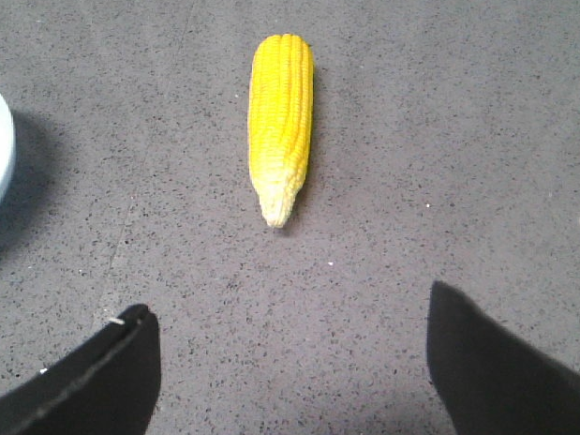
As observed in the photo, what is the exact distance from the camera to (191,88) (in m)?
0.41

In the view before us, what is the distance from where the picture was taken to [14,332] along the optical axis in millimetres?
288

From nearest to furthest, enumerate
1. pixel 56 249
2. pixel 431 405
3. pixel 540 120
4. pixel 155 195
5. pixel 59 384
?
pixel 59 384 < pixel 431 405 < pixel 56 249 < pixel 155 195 < pixel 540 120

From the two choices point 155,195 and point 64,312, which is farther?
point 155,195

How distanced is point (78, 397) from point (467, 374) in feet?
0.24

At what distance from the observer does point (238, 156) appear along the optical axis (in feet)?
1.21

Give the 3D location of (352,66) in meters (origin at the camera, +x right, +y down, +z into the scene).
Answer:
(0.059, -0.142, 0.431)

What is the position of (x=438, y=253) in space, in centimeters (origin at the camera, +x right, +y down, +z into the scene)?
(10.2, 2.5, 31.7)

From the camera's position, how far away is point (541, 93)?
40.6 centimetres

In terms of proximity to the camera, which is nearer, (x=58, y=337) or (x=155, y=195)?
(x=58, y=337)

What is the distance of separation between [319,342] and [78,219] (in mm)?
193

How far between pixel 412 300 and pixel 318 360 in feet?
0.24

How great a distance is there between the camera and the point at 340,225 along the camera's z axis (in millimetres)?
331

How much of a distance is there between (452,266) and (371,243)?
5.5cm

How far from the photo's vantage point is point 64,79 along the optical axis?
42.2 centimetres

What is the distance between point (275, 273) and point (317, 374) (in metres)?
0.07

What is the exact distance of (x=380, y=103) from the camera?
40.1 centimetres

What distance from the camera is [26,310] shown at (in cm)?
29.6

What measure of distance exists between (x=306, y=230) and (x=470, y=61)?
24.4cm

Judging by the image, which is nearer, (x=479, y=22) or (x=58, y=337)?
(x=58, y=337)

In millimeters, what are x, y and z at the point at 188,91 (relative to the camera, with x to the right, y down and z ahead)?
(-91, -113, 413)

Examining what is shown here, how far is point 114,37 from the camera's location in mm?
458

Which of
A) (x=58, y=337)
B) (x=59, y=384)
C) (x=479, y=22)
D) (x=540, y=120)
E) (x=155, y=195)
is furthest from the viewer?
(x=479, y=22)
